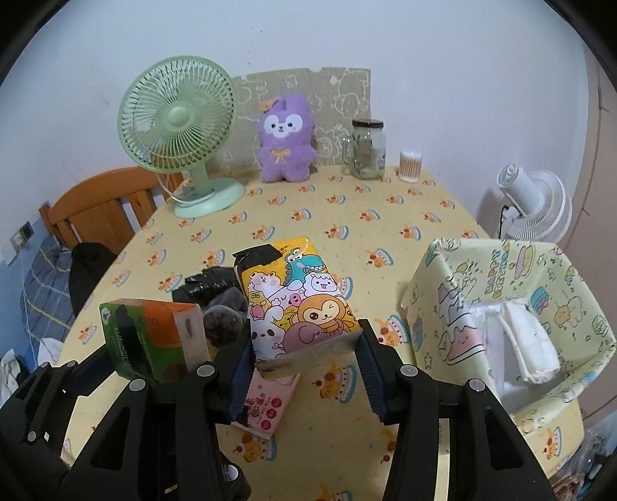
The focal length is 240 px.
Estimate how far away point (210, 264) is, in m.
0.324
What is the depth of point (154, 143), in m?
0.293
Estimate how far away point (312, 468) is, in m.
0.132
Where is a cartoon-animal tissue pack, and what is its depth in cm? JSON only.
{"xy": [303, 322], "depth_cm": 10.2}
